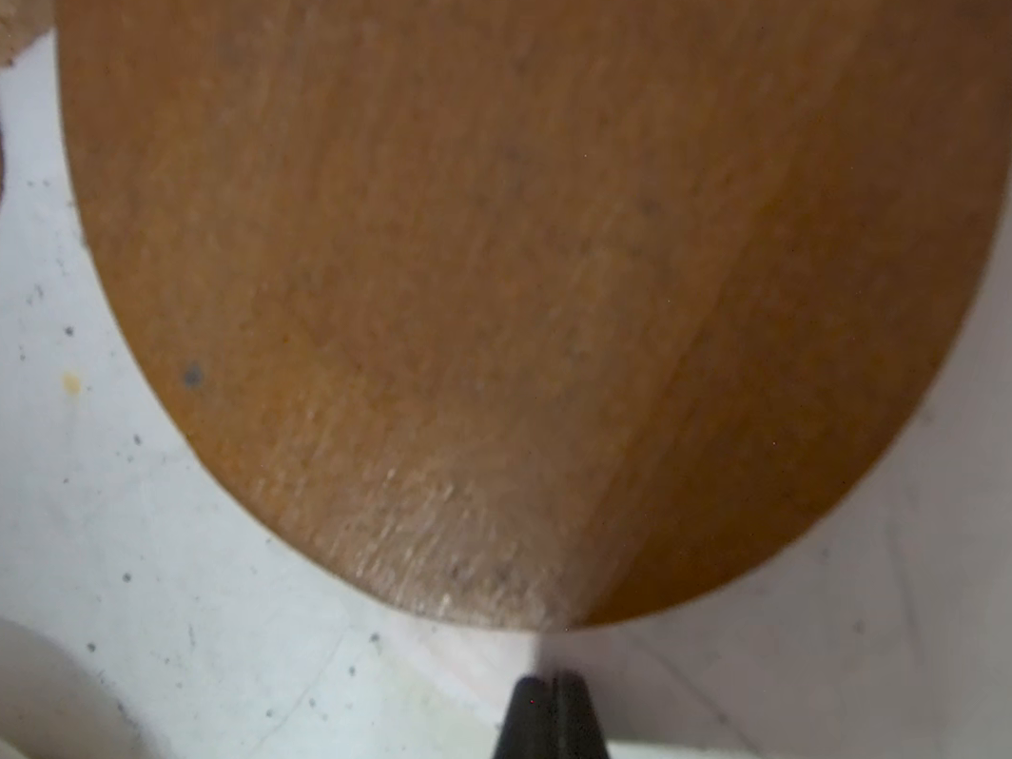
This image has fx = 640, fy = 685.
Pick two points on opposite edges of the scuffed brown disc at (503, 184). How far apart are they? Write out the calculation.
Real size ≈ 11.2 cm
Edges: (76, 184), (1003, 184)
Size in the image = 1003 - 76 = 927 px
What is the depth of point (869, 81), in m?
0.060
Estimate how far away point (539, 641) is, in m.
0.095
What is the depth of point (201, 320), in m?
0.088
